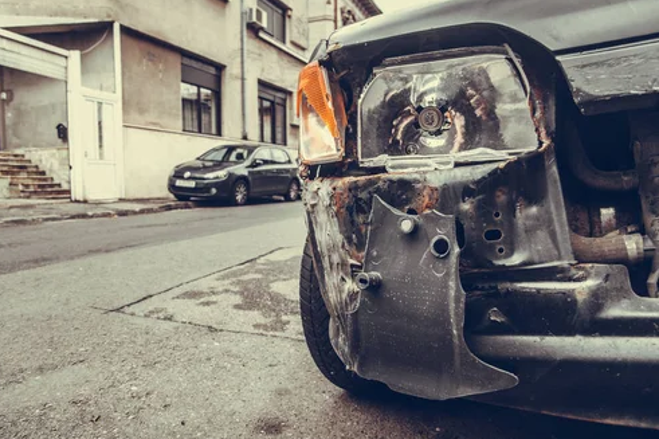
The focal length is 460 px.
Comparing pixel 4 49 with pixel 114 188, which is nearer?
pixel 4 49

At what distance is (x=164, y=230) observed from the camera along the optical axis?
608cm

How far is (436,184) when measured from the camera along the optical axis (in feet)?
3.60

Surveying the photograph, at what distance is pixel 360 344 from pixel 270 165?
34.3 ft

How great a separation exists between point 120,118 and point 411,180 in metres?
10.7

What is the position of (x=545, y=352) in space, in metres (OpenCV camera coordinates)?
(0.47, 0.29, 1.03)

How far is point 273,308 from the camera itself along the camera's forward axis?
2.68 meters

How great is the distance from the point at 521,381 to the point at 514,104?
0.65 meters

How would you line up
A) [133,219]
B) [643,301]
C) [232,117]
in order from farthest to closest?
1. [232,117]
2. [133,219]
3. [643,301]

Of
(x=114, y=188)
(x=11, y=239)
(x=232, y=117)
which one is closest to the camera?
(x=11, y=239)

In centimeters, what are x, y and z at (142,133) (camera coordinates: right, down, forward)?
(-459, -211, 1099)

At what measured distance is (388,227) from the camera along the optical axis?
110 centimetres

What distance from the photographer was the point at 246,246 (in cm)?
471

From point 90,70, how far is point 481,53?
11.5 metres

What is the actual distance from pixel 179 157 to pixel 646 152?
12203 millimetres

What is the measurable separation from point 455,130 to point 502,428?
0.95 m

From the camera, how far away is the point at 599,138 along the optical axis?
1264mm

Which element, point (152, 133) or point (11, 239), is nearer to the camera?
point (11, 239)

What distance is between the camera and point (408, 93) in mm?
1240

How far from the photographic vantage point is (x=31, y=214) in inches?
283

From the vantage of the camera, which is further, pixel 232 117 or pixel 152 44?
pixel 232 117

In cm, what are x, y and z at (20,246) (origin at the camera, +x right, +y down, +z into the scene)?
(-327, 28, 468)

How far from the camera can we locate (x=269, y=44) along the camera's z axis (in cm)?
1635
